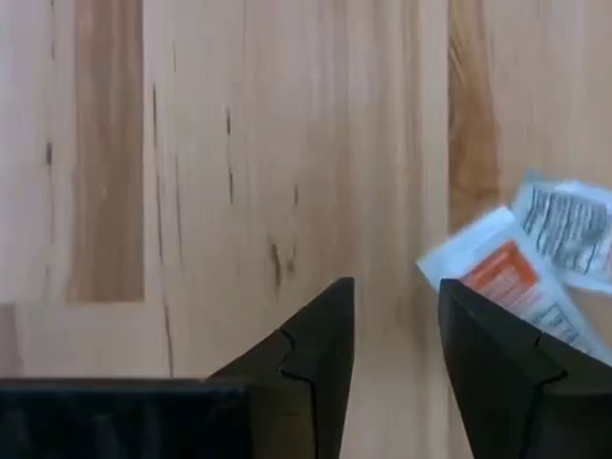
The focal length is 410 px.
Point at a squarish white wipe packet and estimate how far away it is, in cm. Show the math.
Pixel: (590, 227)
Opposite edges: (588, 288), (611, 192)
Apparent size = √((611 - 588)² + (288 - 192)²) = 99 px
Real size ≈ 3.1 cm
Distance = focal length · real size / apparent size = 410 · 3.1 / 99 = 12.8 cm
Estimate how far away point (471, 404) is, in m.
0.084
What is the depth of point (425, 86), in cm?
12.3
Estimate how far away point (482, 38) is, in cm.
12.5
